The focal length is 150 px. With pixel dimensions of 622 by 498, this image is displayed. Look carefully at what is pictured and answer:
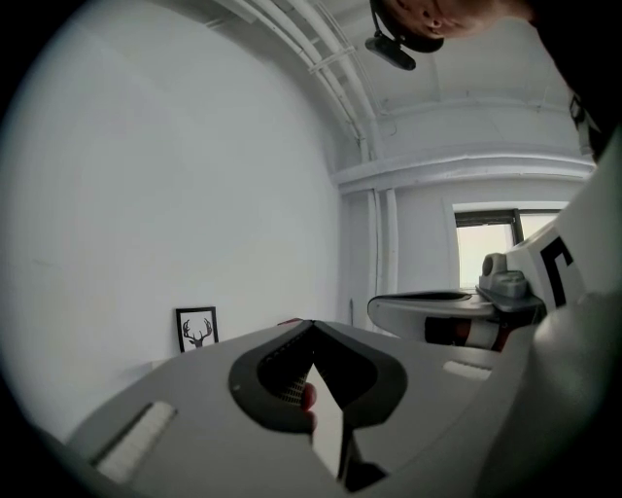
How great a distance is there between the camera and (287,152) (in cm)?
89.9

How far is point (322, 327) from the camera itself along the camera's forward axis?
98 millimetres

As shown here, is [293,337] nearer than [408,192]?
Yes

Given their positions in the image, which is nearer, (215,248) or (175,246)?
(175,246)

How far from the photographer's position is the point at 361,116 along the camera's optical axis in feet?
4.40

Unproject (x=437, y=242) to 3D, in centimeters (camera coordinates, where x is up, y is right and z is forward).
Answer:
(7.1, 125.6, 119.2)

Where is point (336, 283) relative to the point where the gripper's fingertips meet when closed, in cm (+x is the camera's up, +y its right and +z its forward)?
(-28.0, 24.4, 130.3)

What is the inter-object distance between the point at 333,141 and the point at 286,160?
3.545ft

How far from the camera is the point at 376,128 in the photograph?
3.884ft

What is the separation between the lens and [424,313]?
87 millimetres

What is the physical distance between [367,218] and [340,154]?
913 millimetres

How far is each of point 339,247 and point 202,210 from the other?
1.24 m

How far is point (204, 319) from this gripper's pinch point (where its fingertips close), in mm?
592

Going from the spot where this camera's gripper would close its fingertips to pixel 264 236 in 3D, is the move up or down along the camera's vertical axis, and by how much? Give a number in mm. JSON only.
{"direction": "up", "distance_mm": 122}

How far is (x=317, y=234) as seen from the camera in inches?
45.66

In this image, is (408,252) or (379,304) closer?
(379,304)

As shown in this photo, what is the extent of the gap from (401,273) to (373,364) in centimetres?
156.6

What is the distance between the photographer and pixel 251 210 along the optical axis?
0.69m

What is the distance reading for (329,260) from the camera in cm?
131.9

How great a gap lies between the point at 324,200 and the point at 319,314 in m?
0.98

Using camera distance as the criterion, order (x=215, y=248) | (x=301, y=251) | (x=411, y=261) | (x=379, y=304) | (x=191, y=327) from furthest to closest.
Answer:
(x=411, y=261) → (x=301, y=251) → (x=215, y=248) → (x=191, y=327) → (x=379, y=304)

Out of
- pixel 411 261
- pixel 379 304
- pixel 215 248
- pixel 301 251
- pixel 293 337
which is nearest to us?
pixel 293 337

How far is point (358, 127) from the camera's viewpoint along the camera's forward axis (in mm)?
1371

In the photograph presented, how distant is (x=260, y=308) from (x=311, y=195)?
2.878 ft

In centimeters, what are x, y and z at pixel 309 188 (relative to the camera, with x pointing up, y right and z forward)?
(48.4, -1.3, 110.0)

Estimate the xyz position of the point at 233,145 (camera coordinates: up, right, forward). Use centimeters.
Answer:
(52.1, -38.5, 59.1)

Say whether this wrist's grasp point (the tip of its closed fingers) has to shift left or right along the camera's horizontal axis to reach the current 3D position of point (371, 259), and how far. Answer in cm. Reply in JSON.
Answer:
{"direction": "right", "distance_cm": 59.0}
